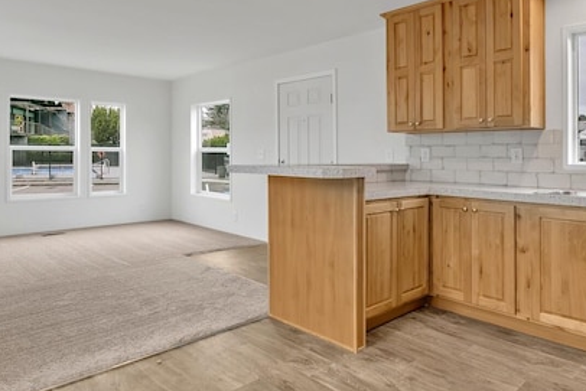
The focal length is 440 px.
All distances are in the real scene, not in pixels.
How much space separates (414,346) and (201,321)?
4.87 feet

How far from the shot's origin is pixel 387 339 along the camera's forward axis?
2895mm

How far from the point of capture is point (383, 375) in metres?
2.43

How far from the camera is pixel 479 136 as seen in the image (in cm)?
367

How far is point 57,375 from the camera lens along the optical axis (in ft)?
8.10

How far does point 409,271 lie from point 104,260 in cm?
348

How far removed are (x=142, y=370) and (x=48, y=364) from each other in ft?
1.82

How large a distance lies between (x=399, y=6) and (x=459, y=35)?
68 centimetres

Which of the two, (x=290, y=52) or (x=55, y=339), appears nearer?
(x=55, y=339)

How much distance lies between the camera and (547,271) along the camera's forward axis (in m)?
2.78

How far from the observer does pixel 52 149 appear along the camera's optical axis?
269 inches

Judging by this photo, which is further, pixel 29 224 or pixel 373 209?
pixel 29 224

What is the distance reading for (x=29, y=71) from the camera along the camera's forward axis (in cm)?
647

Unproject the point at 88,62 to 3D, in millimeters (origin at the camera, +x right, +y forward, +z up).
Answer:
(-2989, 6419, 1960)

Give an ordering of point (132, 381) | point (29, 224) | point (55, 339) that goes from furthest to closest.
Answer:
point (29, 224), point (55, 339), point (132, 381)

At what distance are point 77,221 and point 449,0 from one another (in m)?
6.28

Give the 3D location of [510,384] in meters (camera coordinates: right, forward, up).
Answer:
(1.14, 2.32, -0.98)

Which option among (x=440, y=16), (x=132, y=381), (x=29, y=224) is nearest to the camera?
(x=132, y=381)

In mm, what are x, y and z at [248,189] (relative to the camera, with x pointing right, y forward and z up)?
(-622, 6301, 95)

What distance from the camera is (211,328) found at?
121 inches

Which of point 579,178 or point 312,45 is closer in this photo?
point 579,178

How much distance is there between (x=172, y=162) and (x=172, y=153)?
159 mm

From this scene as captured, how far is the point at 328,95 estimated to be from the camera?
5121 mm
